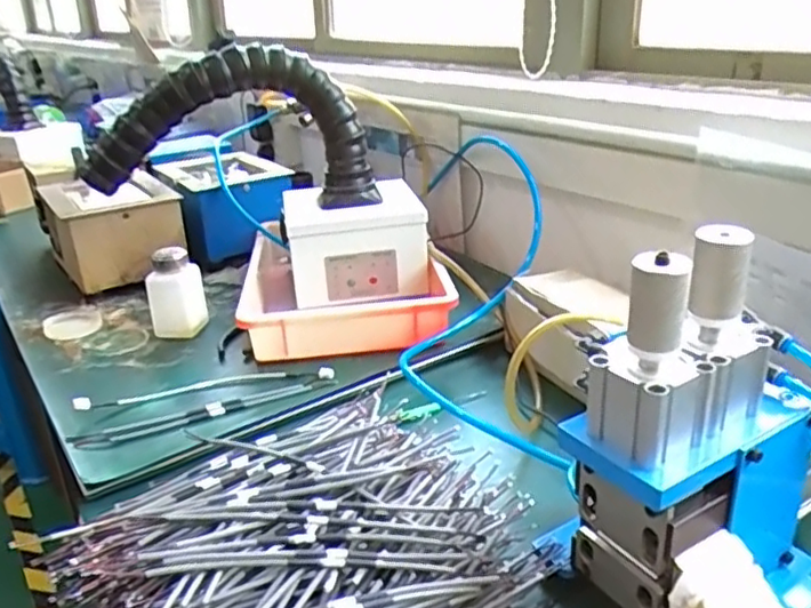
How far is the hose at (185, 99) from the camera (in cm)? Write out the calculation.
Edges: (80, 175), (380, 194)
True size ≈ 37.4 cm
Size in pixels = √((380 − 80)² + (194 − 175)²) = 301 px
Focal length ≈ 710 px
Distance = focal length × true size / size in pixels = 710 × 37.4 / 301 = 88.2 cm
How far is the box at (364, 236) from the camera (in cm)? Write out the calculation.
Edges: (286, 239), (428, 239)
True size ≈ 19.0 cm
Size in pixels = 428 − 286 = 142 px
Distance = focal length × true size / size in pixels = 710 × 19.0 / 142 = 95.0 cm
